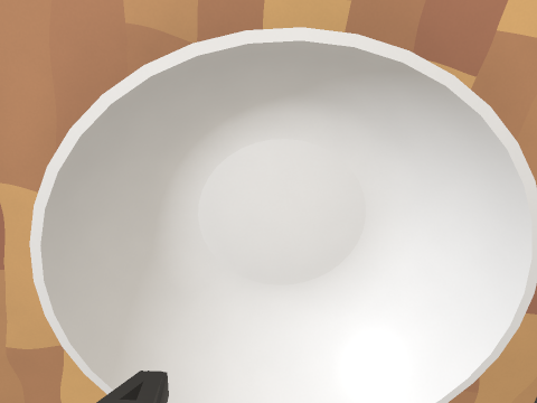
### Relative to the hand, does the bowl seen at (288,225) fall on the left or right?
Left for the bowl seen at (288,225).

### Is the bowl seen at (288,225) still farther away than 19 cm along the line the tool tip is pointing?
no

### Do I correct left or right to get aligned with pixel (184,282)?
Confirmed: left.

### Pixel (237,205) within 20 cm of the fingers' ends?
yes

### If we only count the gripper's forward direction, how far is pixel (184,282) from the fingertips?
Still 0.081 m.

